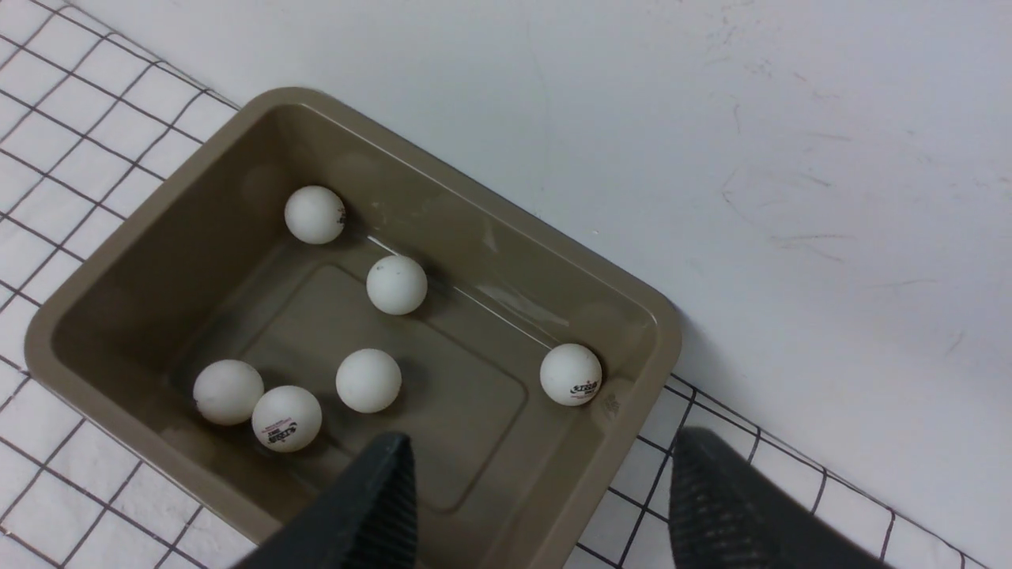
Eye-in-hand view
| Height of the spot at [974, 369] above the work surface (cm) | 18.1 |
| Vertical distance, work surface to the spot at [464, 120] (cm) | 14.6 |
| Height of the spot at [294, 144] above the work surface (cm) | 6.1 |
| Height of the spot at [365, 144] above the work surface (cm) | 9.1 |
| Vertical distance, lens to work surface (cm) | 46.1 |
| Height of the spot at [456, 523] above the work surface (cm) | 0.0 |
